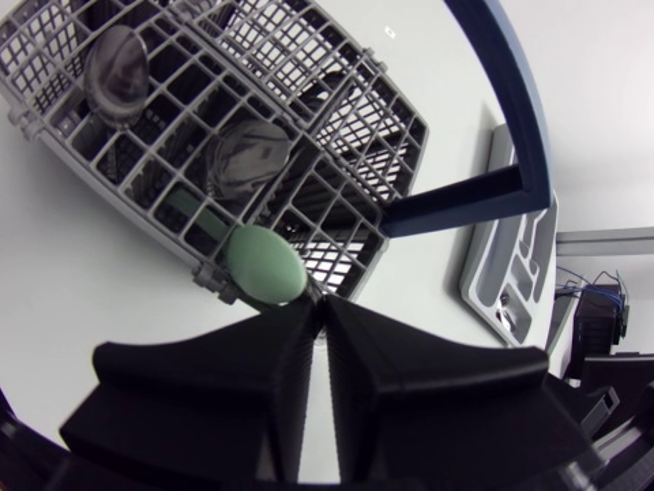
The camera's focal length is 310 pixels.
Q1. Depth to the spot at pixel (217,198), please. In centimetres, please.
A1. 11.0 centimetres.

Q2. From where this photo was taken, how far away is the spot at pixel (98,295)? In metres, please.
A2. 0.173 metres.

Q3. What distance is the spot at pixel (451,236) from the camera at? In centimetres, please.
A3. 38.8 centimetres.

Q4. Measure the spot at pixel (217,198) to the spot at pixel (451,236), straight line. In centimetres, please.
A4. 34.8 centimetres.

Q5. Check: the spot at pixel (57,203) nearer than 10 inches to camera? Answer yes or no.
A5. Yes.

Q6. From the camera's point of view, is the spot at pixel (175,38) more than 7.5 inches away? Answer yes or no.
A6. No.

